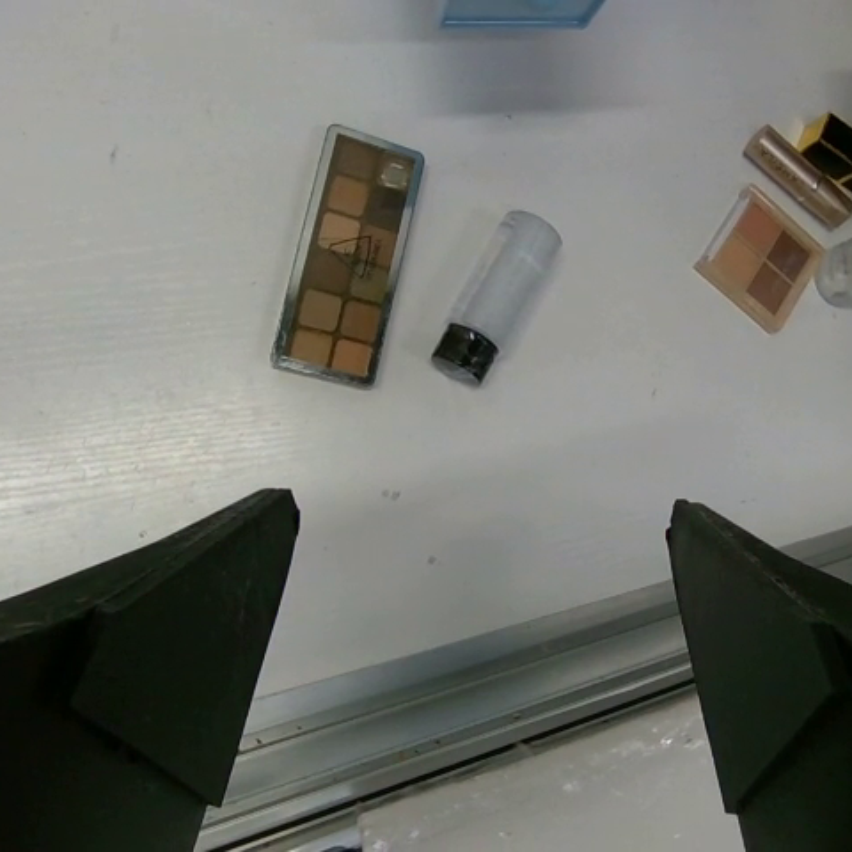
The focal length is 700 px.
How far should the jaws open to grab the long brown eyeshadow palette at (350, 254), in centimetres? About 5.1 cm across.
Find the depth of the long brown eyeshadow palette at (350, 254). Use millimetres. I'd estimate 357 mm.
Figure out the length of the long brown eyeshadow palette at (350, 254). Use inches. Maybe 5.1 in.
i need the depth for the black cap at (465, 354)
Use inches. Somewhere near 13.6 in.
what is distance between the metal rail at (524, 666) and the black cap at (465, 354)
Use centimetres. I get 17.3 cm.
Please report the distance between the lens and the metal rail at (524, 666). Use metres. I'd say 0.380 m.
